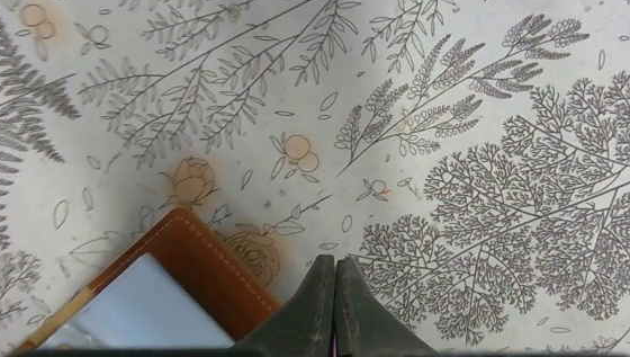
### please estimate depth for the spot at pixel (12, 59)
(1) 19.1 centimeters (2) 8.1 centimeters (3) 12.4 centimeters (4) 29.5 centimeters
1

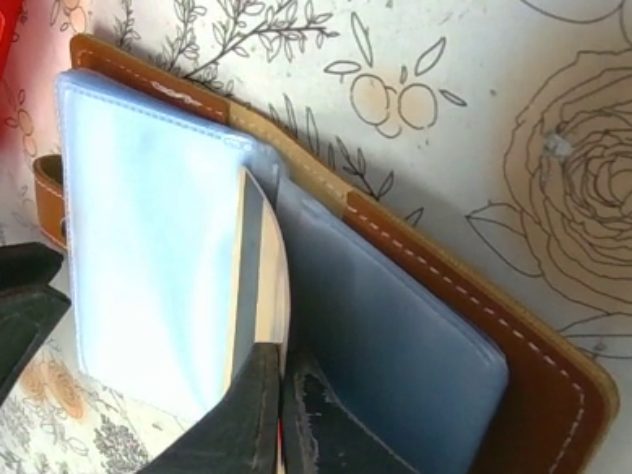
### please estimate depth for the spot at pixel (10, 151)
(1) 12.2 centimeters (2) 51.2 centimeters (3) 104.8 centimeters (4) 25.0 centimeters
4

